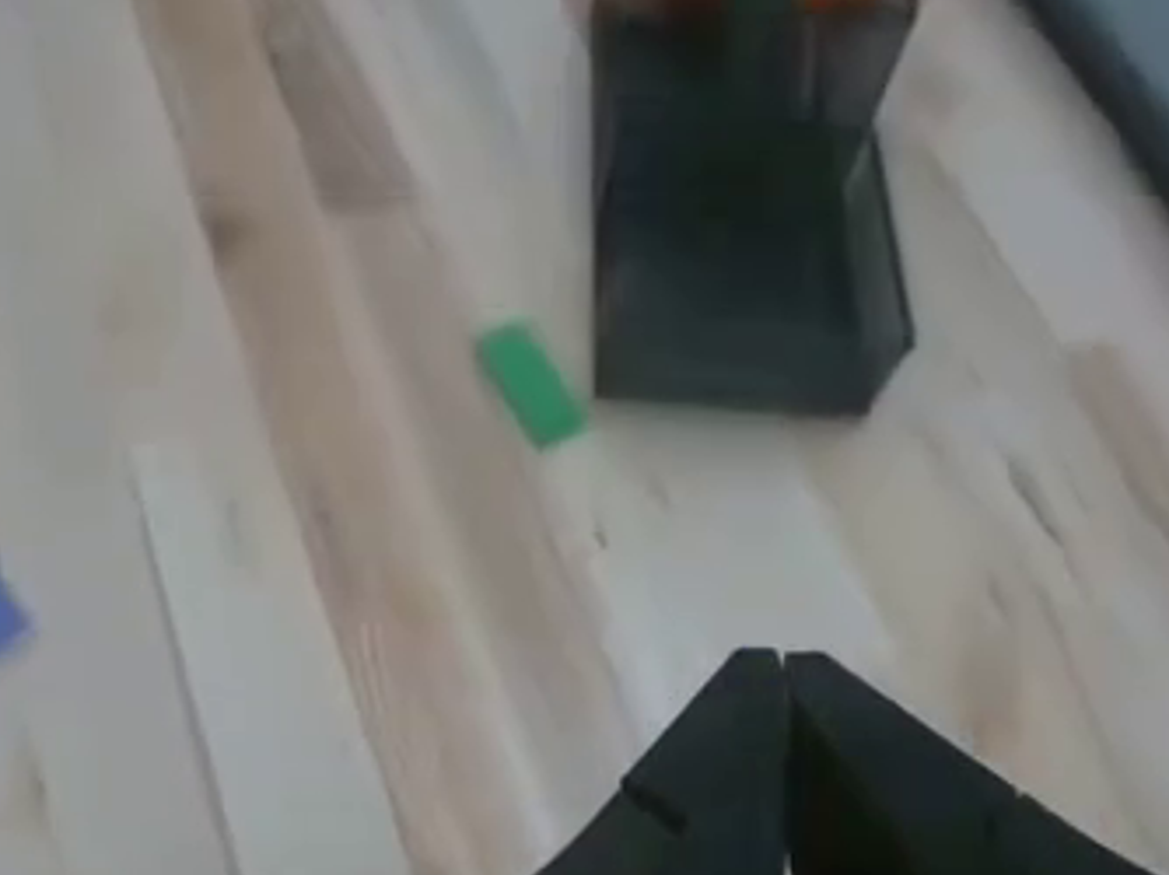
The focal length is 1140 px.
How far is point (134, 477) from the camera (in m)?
0.367
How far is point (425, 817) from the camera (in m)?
0.337
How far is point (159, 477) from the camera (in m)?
0.369
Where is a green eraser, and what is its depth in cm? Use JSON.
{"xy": [512, 355], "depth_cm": 41.1}
